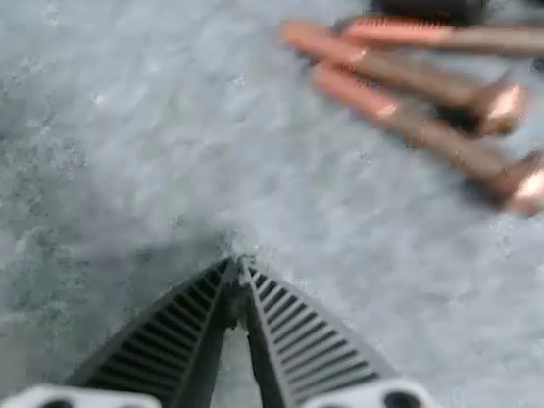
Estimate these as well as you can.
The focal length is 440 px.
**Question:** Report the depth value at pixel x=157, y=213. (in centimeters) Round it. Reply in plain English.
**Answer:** From where the picture was taken, pixel x=157, y=213 is about 14 centimeters away.

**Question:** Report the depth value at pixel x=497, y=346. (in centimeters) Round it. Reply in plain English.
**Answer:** From where the picture was taken, pixel x=497, y=346 is about 12 centimeters away.

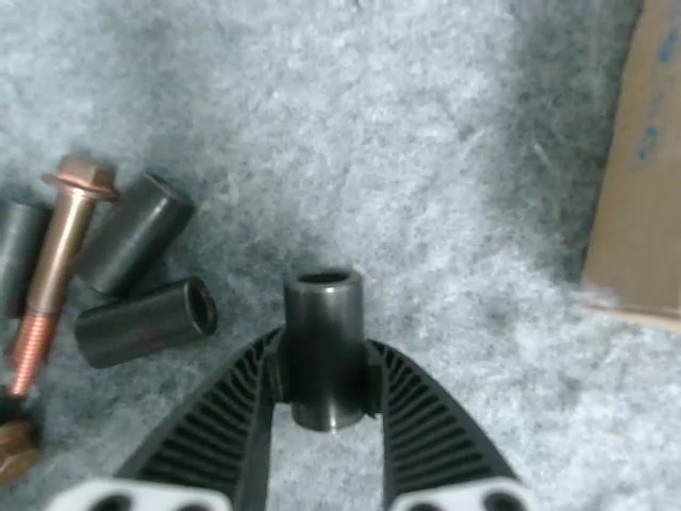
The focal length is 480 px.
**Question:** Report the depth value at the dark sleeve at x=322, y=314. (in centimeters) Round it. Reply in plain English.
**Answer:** From where the picture was taken, the dark sleeve at x=322, y=314 is about 11 centimeters away.

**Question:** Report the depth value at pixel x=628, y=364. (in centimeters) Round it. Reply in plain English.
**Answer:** From where the picture was taken, pixel x=628, y=364 is about 13 centimeters away.

